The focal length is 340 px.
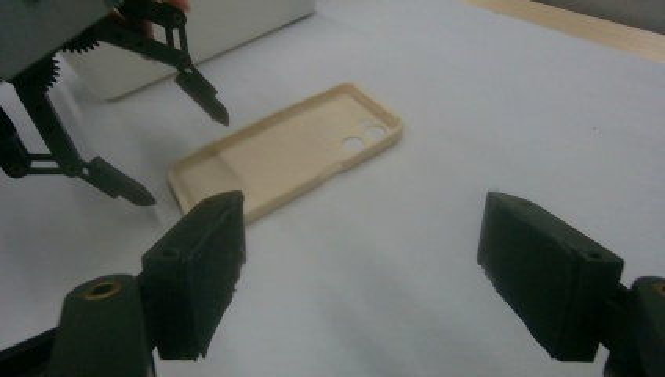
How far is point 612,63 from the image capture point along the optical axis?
0.294 meters

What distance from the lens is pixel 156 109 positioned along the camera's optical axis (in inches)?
12.33

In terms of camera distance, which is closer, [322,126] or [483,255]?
[483,255]

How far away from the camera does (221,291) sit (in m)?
0.079

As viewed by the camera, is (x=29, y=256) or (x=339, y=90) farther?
(x=339, y=90)

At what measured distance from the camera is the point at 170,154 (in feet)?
0.894

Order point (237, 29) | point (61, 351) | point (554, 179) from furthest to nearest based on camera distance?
point (237, 29) → point (554, 179) → point (61, 351)

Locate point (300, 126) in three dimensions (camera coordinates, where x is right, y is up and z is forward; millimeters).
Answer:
(-26, 50, 278)

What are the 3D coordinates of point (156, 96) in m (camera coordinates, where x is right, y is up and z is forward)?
(-0.169, 0.088, 0.326)

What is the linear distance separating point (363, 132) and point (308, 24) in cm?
19.8

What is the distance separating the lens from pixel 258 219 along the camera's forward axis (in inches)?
8.80

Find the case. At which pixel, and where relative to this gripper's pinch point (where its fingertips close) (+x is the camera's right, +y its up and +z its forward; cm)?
[290,148], offset (-4.0, 3.7, 15.0)

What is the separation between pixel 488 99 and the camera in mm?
278

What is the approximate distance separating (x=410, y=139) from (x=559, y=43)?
0.197 metres

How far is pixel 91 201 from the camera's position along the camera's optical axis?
0.812ft

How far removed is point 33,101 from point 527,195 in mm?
282

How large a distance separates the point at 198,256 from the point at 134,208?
20.6 cm

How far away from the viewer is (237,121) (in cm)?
29.0
